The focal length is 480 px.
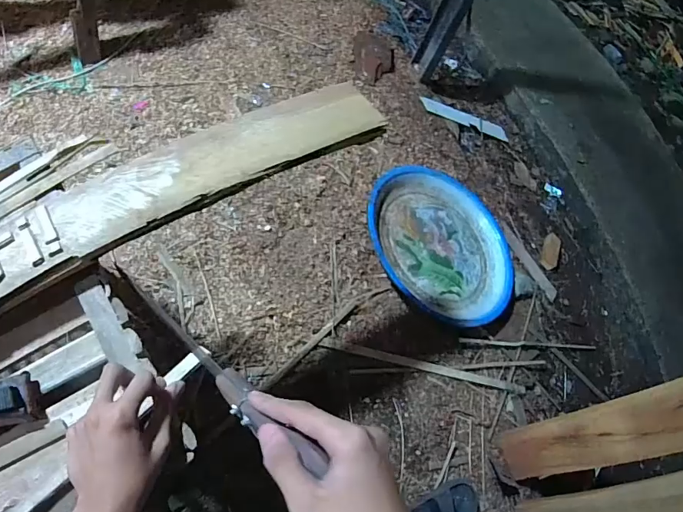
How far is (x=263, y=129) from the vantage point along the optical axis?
0.504 m

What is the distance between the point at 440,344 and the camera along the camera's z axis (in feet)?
3.205

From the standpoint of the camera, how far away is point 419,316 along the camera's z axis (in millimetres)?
981

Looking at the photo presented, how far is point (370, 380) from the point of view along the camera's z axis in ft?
2.930

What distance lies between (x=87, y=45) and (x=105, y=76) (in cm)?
10.0

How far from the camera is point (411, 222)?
3.561 feet

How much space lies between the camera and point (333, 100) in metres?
0.548

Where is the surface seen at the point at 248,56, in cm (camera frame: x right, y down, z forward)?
(-21.9, -56.0, 122.1)

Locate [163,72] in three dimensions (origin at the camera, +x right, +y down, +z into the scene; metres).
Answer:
(-0.424, -0.498, 1.114)

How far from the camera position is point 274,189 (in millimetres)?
1023

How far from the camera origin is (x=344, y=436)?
0.869 feet

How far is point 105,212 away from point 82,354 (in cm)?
14.4

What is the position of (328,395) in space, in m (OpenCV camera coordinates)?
(-0.019, 0.256, 0.854)

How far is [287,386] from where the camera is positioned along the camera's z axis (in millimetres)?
833
